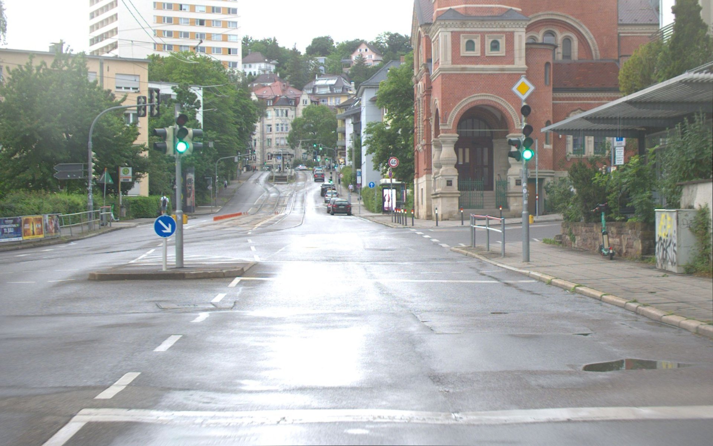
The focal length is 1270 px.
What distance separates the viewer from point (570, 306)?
17.7 meters

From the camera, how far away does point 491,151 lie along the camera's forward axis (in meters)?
71.0

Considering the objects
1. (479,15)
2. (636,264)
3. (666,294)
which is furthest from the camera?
(479,15)

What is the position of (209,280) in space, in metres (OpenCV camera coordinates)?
(-2.64, 1.12, 23.25)

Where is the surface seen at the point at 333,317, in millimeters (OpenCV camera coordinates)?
(-258, 1213, 15676)

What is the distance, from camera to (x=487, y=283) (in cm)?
2280

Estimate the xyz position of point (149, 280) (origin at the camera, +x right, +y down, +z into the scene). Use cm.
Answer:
(-367, 111, 2283)

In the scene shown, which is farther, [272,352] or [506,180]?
[506,180]

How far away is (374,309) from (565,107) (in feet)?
184

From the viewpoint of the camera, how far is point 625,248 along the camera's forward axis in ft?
91.3

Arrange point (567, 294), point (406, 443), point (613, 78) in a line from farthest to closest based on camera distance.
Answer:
point (613, 78)
point (567, 294)
point (406, 443)

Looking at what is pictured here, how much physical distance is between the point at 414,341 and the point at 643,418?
4768 millimetres

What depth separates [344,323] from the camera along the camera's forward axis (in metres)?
15.0

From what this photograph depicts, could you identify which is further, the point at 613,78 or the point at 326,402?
the point at 613,78

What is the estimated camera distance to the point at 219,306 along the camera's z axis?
56.7 feet

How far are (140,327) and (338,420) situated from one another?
6544mm

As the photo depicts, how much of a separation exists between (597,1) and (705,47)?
42.9 metres

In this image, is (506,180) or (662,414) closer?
(662,414)

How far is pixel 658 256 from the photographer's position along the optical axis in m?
26.7

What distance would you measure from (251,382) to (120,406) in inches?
65.5

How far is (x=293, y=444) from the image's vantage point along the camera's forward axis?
753cm

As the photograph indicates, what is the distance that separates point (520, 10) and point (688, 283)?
161ft

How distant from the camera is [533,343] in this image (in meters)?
13.1
